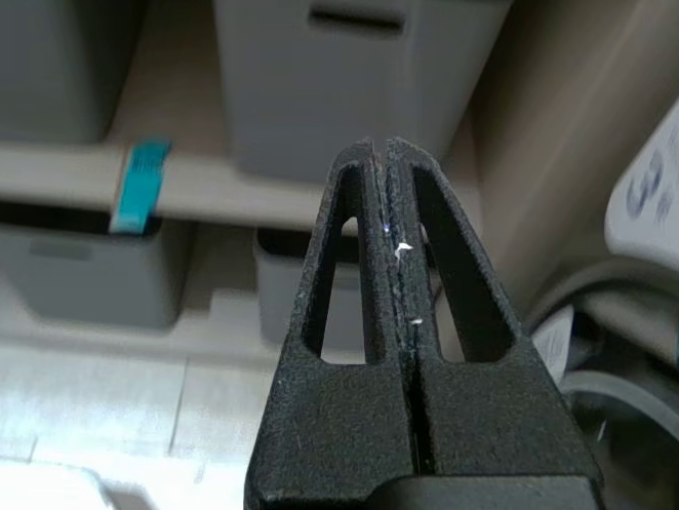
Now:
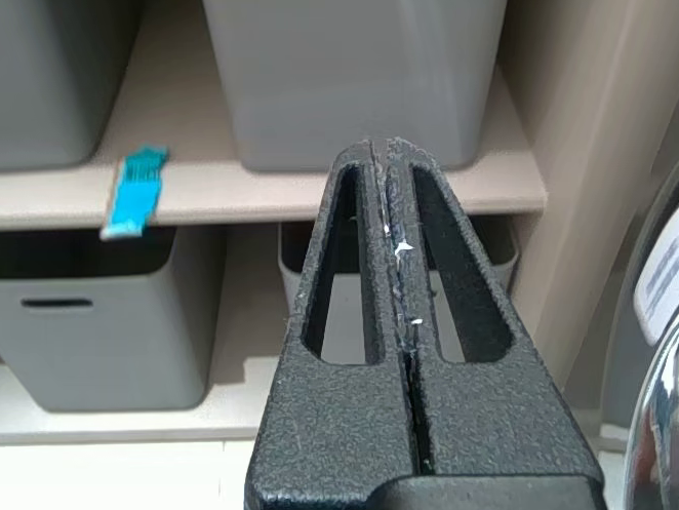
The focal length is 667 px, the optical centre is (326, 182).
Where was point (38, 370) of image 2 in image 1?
[37, 294]
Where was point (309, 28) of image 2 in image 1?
[305, 91]
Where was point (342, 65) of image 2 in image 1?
[328, 119]
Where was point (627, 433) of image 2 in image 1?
hidden
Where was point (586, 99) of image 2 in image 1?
[519, 184]
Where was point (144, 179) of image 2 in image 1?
[147, 170]
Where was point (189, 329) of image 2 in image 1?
[168, 277]
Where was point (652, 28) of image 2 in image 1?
[574, 161]
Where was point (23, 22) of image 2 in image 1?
[59, 45]
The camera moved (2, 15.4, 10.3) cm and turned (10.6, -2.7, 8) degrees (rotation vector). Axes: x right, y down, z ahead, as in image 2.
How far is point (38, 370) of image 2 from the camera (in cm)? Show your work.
In image 1: (37, 294)
Lens distortion: small
With the camera's turn undone = (37, 294) rotated by (-10.6, 2.7, -8) degrees = (87, 462)
Parallax in y = 462 - 370 = 92 px
Pixels from centre = 462 - 182 = 280 px
Depth = (focal length · move down - pixels from centre · move ahead) / parallax = (667 · 15.4 - 280 · 10.3) / 92 = (10271.8 - 2884) / 92 = 7387.8 / 92 = 80.3 cm
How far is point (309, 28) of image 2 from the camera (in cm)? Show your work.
In image 1: (305, 91)
Lens distortion: small
With the camera's turn undone = (305, 91) rotated by (-10.6, 2.7, -8) degrees = (333, 216)
Parallax in y = 216 - 28 = 188 px
Pixels from centre = 216 - 182 = 34 px
Depth = (focal length · move down - pixels from centre · move ahead) / parallax = (667 · 15.4 - 34 · 10.3) / 188 = (10271.8 - 350.2) / 188 = 9921.6 / 188 = 52.8 cm
